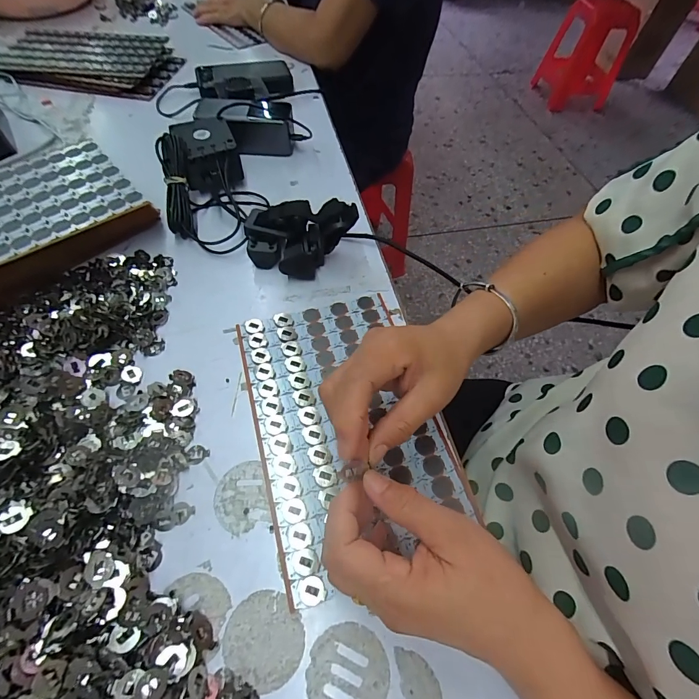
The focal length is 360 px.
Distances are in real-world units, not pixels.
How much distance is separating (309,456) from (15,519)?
0.655 ft

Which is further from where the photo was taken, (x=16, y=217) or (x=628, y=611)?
(x=16, y=217)

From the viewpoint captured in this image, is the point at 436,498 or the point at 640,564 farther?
the point at 436,498

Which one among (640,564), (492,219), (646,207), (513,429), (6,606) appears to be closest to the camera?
(640,564)

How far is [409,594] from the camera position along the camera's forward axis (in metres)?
0.188

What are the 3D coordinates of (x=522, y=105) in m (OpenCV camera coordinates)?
(1.011, -1.427, 2.118)

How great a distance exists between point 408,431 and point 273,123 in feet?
1.538

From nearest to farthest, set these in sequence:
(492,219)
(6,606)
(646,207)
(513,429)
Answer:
1. (6,606)
2. (646,207)
3. (513,429)
4. (492,219)

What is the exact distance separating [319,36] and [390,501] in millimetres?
804

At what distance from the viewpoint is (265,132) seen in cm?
50.6

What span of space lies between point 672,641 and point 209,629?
263 millimetres

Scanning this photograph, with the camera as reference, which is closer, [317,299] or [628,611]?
[628,611]

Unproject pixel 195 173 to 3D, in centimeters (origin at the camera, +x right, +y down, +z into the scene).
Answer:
(-19.0, -21.7, 44.6)

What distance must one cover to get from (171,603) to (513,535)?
262 mm

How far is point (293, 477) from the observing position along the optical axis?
0.972ft

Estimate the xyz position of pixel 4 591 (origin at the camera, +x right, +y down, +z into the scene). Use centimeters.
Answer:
(-20.7, 14.5, 21.7)

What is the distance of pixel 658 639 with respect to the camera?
6.83 inches

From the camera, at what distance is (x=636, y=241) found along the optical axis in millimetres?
277

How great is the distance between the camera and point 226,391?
339mm

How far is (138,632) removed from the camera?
231 millimetres

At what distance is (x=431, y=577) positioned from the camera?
19.1 cm

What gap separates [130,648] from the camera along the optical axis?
22.4 centimetres

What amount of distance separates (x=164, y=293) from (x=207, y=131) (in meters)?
0.226
